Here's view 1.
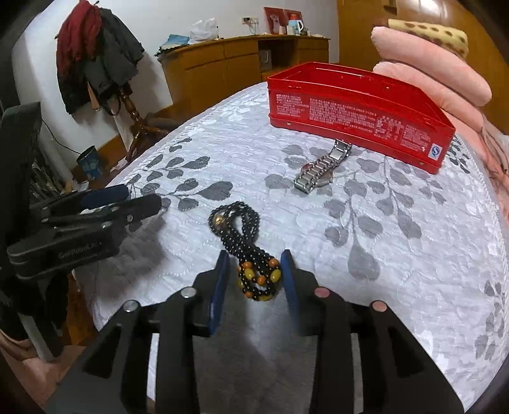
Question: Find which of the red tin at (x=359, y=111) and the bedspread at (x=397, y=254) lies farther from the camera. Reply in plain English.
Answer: The red tin, I'd say.

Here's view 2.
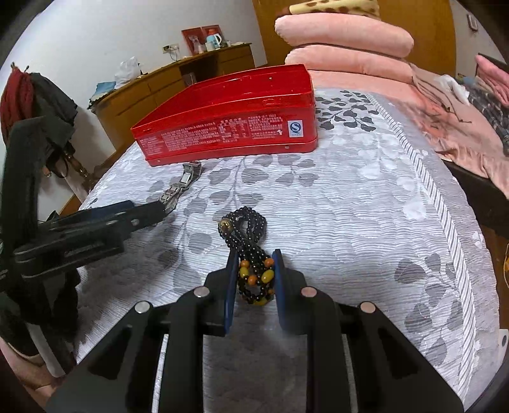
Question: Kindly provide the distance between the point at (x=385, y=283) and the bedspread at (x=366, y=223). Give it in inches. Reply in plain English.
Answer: I'd say 2 inches.

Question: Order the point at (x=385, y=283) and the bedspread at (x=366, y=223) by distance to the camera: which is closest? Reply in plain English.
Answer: The point at (x=385, y=283), I think.

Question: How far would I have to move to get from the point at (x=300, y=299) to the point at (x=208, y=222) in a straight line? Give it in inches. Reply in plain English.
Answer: ~4 inches

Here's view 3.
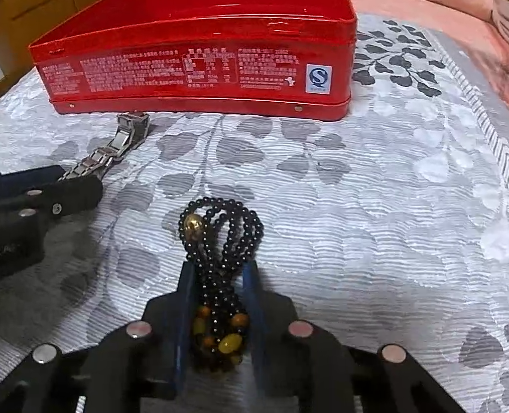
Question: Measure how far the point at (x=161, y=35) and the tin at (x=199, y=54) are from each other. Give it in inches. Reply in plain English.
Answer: Around 1 inch, point to point.

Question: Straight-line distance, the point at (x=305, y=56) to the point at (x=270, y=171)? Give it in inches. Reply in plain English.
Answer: roughly 3 inches

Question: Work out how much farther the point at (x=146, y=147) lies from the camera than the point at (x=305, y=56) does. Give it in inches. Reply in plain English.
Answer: About 1 inch further away.

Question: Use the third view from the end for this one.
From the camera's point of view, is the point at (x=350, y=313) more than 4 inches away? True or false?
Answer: false

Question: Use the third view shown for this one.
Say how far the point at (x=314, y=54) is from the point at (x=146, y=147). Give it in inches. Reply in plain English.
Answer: I get 5 inches.

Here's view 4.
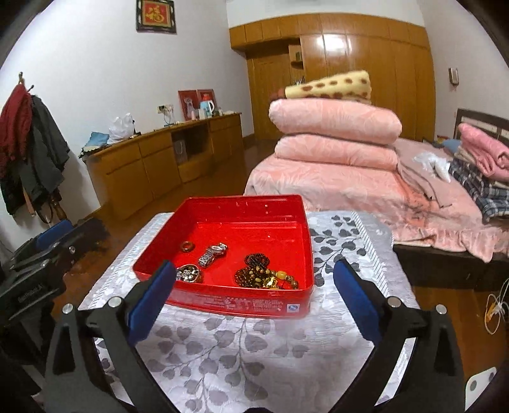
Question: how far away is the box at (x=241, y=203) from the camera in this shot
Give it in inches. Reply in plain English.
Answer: 16 inches or so.

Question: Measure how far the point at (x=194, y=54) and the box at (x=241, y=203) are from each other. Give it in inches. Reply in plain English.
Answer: About 116 inches.

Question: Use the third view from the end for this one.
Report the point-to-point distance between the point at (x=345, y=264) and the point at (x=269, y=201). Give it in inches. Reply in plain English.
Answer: It comes to 3 inches.

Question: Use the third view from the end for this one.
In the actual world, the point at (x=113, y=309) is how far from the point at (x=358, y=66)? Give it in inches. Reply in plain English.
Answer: Estimated: 41 inches.

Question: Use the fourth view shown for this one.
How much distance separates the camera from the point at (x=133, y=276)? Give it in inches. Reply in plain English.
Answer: Maybe 12 inches.

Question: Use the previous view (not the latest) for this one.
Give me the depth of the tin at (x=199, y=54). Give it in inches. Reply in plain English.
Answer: Roughly 7 inches from the viewpoint.

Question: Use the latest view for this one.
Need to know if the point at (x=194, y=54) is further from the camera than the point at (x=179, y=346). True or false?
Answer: true

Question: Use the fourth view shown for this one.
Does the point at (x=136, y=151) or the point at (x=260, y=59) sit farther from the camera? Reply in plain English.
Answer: Probably the point at (x=260, y=59).

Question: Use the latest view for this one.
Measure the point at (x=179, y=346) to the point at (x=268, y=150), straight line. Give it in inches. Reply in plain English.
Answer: About 121 inches, straight-line.

